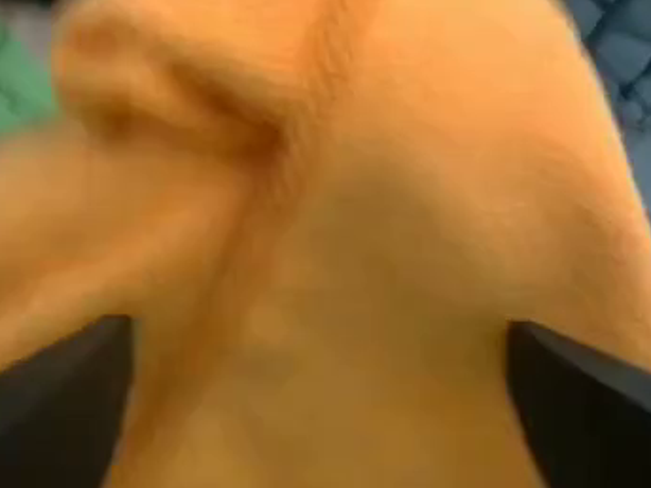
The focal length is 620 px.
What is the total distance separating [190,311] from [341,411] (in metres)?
0.033

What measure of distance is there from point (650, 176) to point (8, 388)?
3339mm

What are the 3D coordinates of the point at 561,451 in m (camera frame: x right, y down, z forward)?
(0.034, 0.030, 0.094)

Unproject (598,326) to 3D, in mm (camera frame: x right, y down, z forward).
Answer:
(45, 14, 106)

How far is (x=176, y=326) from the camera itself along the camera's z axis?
10.5 centimetres

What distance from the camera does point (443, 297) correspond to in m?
0.105

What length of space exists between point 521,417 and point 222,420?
0.167 feet

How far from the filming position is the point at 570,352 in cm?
9.4

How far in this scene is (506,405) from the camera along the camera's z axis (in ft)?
0.373

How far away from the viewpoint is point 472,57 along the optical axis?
104 millimetres

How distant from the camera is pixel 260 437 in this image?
111 mm

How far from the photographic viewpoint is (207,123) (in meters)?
0.105

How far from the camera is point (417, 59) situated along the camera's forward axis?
0.101 metres

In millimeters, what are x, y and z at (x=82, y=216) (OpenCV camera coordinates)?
(-44, -5, 106)

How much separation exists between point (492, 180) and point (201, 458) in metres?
0.070

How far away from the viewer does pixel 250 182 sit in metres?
0.104

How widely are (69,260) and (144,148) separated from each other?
2.4 centimetres

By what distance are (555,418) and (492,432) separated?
21mm
